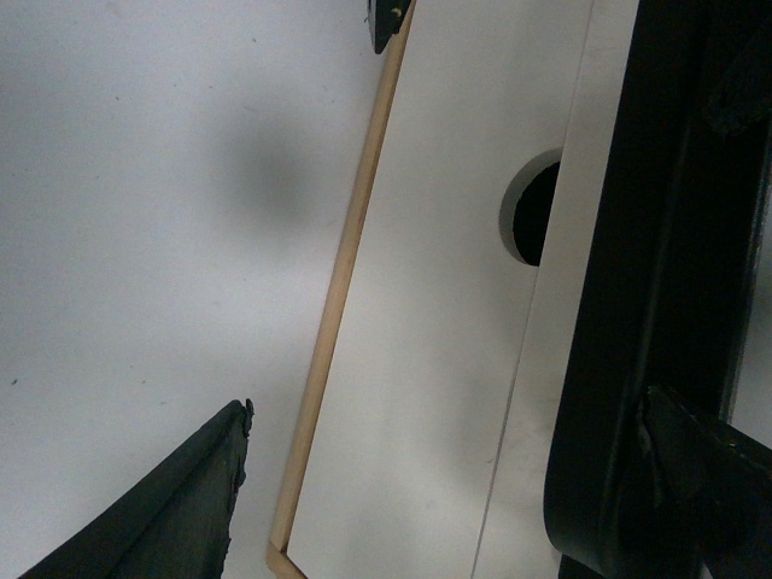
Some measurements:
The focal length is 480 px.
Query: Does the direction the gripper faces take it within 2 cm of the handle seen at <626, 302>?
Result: no
